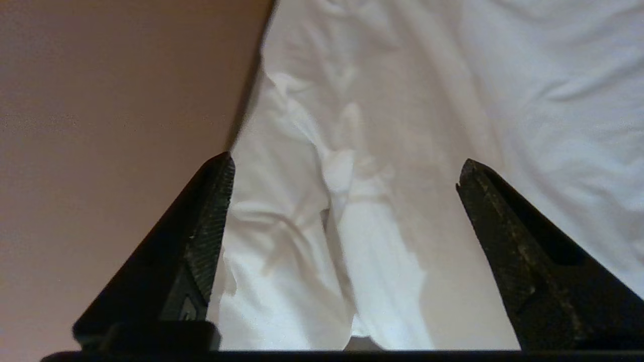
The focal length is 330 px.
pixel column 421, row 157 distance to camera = 307 mm
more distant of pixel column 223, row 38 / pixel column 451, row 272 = pixel column 223, row 38
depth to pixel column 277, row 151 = 337 mm
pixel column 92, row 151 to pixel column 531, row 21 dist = 1013 mm
